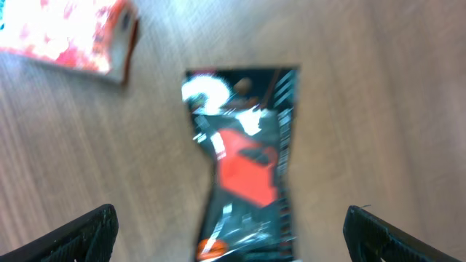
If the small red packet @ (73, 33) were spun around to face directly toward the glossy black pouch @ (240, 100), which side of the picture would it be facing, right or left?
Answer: Right
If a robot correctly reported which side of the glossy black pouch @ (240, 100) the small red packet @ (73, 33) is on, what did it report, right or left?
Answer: Left
